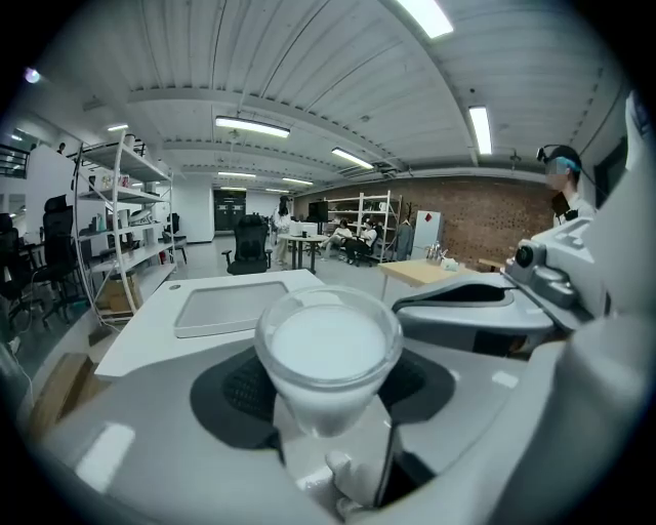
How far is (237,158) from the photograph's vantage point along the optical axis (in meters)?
2.953

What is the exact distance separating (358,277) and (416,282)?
1687mm

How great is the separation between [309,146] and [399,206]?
2214mm

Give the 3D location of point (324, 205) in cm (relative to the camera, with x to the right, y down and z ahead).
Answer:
(-10.5, -136.4, 366.1)

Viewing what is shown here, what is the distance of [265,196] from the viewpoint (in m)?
4.655

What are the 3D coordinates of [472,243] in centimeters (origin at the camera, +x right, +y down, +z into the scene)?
(248.9, -30.6, 211.2)

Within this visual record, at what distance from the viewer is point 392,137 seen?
192.0 centimetres

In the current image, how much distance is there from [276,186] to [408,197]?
390.3 cm

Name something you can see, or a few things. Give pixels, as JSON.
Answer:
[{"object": "cup", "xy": [326, 344]}]

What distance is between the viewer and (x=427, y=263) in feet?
3.508

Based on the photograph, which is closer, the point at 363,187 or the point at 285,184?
the point at 363,187

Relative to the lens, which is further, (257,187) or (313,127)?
(257,187)

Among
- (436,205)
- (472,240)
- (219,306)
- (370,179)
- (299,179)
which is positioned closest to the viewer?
(219,306)

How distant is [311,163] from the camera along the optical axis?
3173 mm

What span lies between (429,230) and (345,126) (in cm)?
209.3

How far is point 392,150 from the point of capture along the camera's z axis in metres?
2.313

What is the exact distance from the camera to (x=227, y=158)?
2.858 m

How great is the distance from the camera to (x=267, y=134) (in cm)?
205.2
